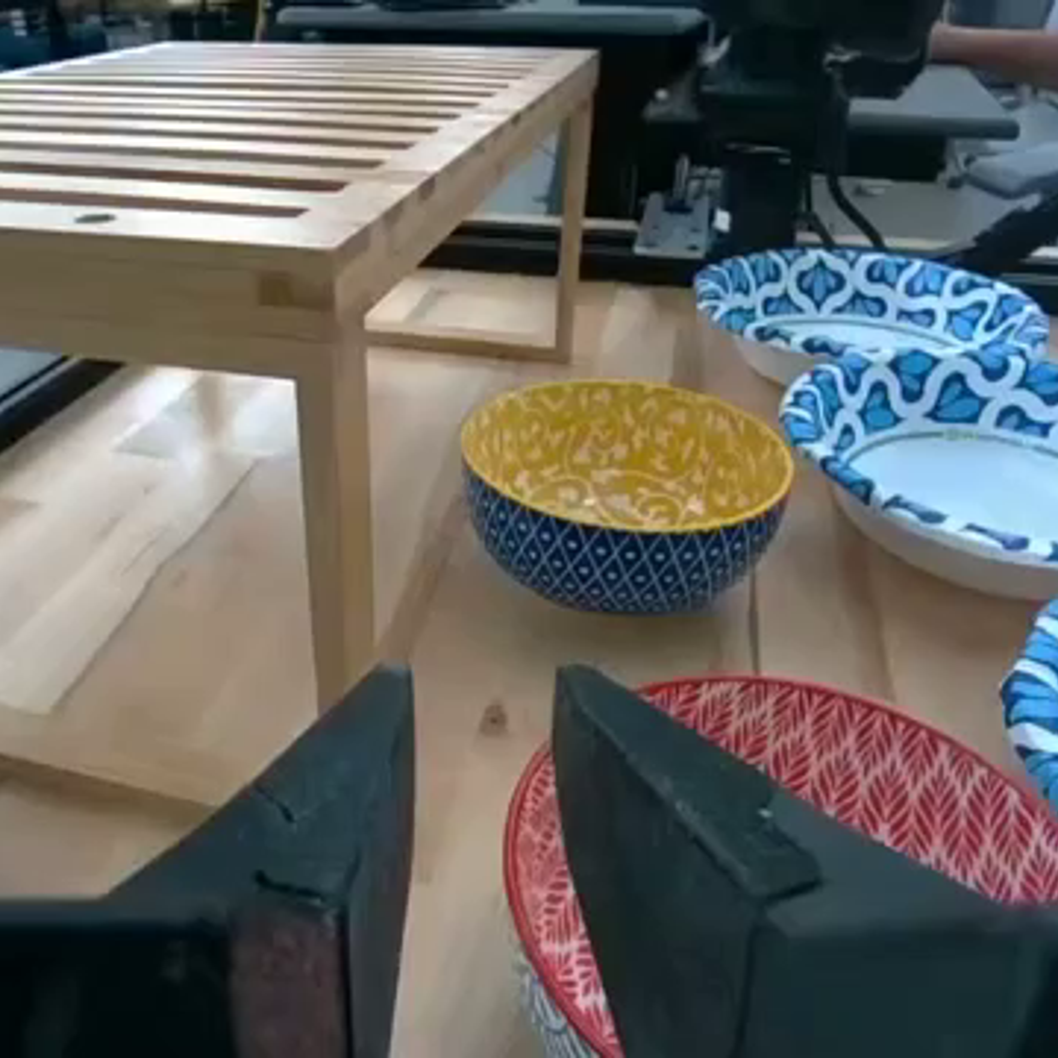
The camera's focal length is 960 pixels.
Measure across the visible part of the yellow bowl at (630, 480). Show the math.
Real size ≈ 10.5 cm
Edges: (467, 485), (784, 508)
Size in the image = √((784 − 467)² + (508 − 485)²) = 318 px
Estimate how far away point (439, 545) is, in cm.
40.0
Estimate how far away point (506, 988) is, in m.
0.23
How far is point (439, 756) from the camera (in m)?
0.30
